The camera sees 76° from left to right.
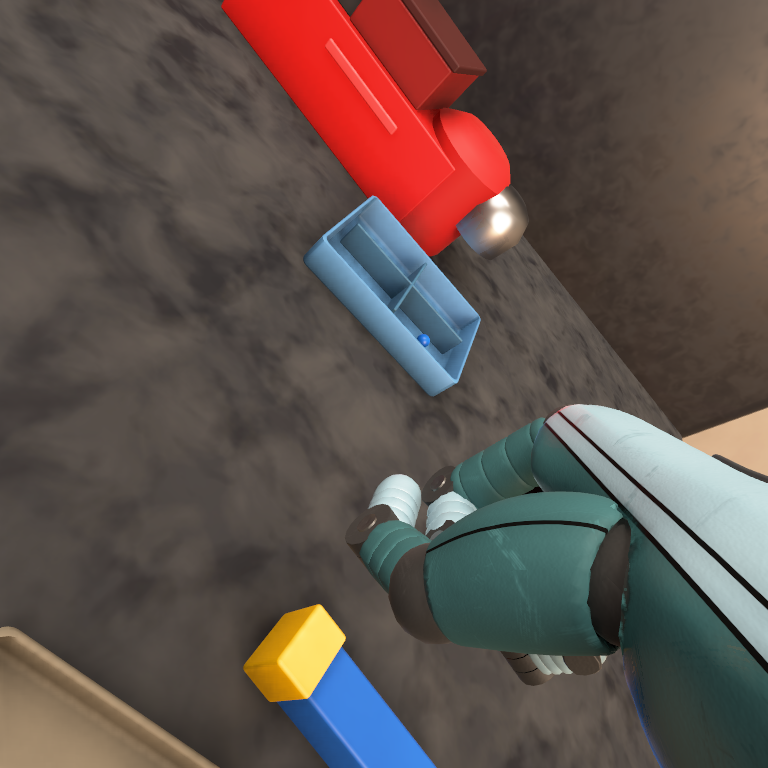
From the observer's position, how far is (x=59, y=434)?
218mm

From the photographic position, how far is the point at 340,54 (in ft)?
1.49

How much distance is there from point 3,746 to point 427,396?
32.7cm

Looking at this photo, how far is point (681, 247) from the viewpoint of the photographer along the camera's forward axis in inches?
37.54

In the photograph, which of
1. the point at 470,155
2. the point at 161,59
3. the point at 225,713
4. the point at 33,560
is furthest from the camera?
the point at 470,155

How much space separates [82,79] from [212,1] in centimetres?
23.6

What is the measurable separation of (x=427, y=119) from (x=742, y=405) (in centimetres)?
102.1

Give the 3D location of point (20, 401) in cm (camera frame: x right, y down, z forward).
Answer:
(-15.8, 0.8, 21.4)

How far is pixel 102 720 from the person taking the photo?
18.2cm

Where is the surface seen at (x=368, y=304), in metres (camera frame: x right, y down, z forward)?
(-0.012, -0.063, 0.391)

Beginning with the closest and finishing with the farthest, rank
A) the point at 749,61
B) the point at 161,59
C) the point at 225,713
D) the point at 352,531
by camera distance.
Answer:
the point at 352,531, the point at 225,713, the point at 161,59, the point at 749,61

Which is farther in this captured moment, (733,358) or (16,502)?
(733,358)

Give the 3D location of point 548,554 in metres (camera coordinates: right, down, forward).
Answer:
(0.025, 0.026, 0.074)

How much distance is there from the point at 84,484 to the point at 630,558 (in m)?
0.22

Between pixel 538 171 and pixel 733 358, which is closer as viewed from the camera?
pixel 538 171

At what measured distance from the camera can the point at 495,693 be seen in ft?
1.07

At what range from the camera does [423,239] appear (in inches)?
20.46

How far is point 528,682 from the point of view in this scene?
11.4 centimetres

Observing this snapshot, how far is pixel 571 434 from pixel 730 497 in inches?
1.50

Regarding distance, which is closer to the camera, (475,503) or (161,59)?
(475,503)

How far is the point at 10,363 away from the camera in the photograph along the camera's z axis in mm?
218

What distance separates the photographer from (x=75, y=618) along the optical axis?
0.634ft

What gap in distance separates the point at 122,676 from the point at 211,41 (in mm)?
495
